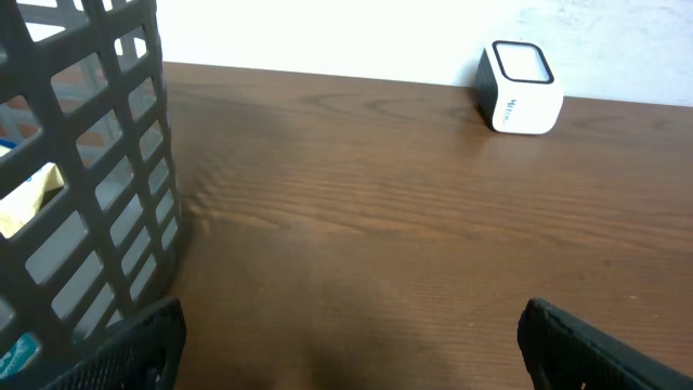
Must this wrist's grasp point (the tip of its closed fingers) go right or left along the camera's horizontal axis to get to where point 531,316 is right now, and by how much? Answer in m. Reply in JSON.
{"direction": "right", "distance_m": 0.048}

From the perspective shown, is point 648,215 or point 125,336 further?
point 648,215

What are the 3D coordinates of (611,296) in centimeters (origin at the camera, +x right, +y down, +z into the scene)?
(20.8, 8.0, 27.6)

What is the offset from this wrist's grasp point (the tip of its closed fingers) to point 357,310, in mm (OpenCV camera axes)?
(7, 47, 153)

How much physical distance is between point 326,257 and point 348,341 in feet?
0.236

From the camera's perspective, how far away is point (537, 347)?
0.286 ft

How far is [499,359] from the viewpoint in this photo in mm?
229

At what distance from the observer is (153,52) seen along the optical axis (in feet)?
0.548

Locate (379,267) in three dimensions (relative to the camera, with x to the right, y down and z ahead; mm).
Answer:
(24, 57, 280)

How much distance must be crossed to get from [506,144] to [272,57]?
37.2cm

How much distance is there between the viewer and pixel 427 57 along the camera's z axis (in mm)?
549

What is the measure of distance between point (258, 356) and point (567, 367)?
187 millimetres

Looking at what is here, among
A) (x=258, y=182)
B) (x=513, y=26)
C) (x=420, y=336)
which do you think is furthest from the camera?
(x=513, y=26)

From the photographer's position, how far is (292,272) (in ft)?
0.881

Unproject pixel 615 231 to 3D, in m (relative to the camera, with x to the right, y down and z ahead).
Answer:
(0.257, 0.034, 0.335)

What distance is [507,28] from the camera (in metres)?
0.518

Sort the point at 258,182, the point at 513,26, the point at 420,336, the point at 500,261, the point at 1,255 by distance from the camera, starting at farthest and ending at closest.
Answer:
1. the point at 513,26
2. the point at 258,182
3. the point at 500,261
4. the point at 420,336
5. the point at 1,255

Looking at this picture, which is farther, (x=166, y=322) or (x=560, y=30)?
(x=560, y=30)

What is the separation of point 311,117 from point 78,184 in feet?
1.134

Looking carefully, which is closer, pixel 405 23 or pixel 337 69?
pixel 405 23

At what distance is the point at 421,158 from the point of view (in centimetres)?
40.3

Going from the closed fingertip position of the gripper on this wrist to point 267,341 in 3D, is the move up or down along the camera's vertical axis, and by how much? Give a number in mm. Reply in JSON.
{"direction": "down", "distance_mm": 61}

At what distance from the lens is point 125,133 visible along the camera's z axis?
153 millimetres

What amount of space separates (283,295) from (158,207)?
10.3 cm

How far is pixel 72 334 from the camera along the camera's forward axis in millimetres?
137

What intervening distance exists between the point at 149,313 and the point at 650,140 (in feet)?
2.056

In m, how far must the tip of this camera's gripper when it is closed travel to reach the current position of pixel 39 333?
0.108
